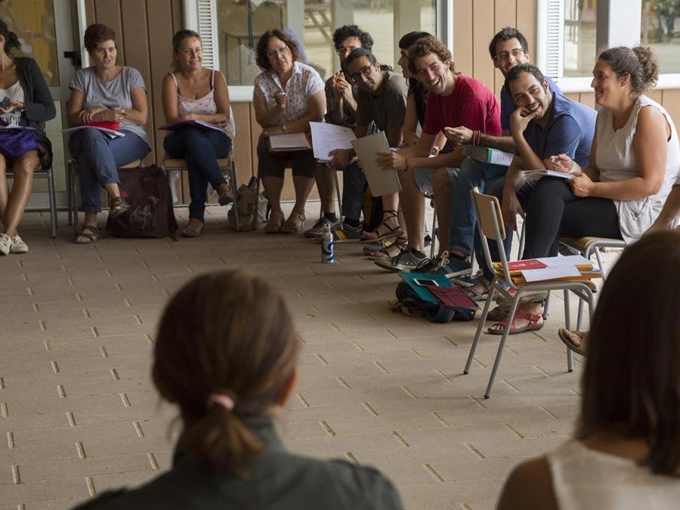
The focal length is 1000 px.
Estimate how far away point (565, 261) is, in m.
3.56
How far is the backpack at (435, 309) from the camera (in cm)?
442.6
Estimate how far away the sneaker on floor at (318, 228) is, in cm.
625.0
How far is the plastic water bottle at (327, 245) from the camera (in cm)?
552.0
